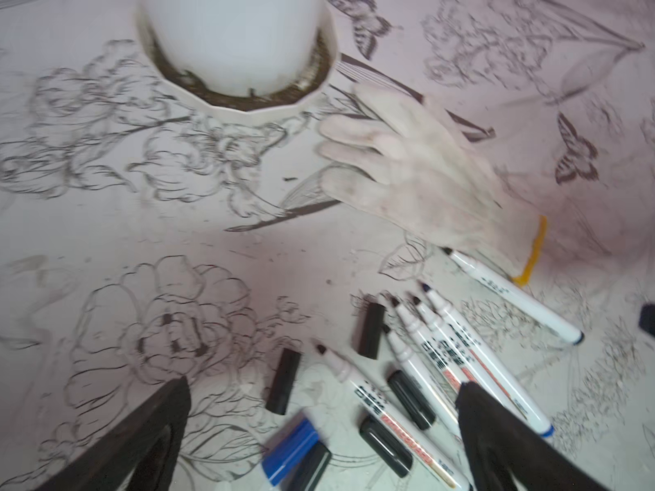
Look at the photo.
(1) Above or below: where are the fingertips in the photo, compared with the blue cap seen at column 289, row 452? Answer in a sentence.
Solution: In the photo, the fingertips are above the blue cap seen at column 289, row 452.
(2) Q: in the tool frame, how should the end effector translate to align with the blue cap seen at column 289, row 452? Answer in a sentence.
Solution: The end effector points straight at the blue cap seen at column 289, row 452 after shifting 2.0 cm to the left and 8.6 cm down.
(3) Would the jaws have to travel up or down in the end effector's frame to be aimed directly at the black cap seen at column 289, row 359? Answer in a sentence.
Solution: In gripper coordinates, the vertical direction toward the black cap seen at column 289, row 359 is down.
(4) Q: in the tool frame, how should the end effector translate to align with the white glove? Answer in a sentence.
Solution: The end effector points straight at the white glove after shifting 9.4 cm to the right and 1.8 cm up.
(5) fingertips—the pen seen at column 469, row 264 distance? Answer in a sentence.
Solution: The pen seen at column 469, row 264 sits 17.6 cm from the gripper's fingertips.
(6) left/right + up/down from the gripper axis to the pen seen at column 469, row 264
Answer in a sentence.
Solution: The in-plane displacement from the gripper axis to the pen seen at column 469, row 264 amounts to 11.7 cm to the right and 2.9 cm down.
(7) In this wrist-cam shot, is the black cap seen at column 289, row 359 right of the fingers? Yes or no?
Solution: No.
